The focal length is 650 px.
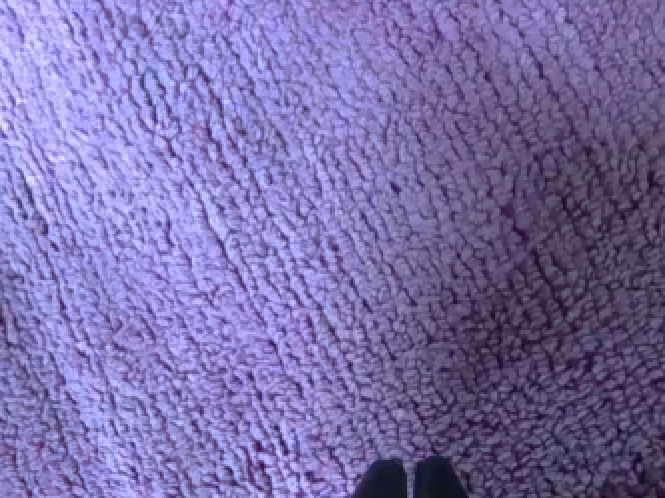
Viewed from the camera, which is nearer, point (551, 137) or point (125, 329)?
point (551, 137)

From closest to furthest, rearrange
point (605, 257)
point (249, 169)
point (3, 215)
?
point (605, 257)
point (249, 169)
point (3, 215)

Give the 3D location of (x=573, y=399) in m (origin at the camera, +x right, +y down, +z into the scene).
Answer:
(0.039, 0.024, 0.101)

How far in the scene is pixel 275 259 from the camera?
0.120 meters

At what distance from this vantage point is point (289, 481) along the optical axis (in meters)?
0.119

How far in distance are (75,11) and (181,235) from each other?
4.9cm

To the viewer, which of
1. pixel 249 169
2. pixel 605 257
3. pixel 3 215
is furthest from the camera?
pixel 3 215

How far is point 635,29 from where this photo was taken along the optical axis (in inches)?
3.91

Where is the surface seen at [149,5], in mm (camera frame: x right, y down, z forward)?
(-34, -47, 131)

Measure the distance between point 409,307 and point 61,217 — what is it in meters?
0.074

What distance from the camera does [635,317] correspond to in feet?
0.322

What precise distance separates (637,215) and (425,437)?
5.1cm

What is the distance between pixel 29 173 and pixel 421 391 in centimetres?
9.2

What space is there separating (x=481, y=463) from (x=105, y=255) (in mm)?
83

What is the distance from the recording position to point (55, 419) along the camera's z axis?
13.7 cm

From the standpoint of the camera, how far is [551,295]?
103 mm

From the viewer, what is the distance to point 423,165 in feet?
0.365

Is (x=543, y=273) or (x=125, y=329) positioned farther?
(x=125, y=329)

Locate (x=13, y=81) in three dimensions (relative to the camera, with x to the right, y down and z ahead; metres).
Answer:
(-0.065, -0.034, 0.143)

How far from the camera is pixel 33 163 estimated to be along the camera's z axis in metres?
0.141

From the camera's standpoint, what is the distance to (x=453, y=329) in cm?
10.9

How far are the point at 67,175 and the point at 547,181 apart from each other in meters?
0.094
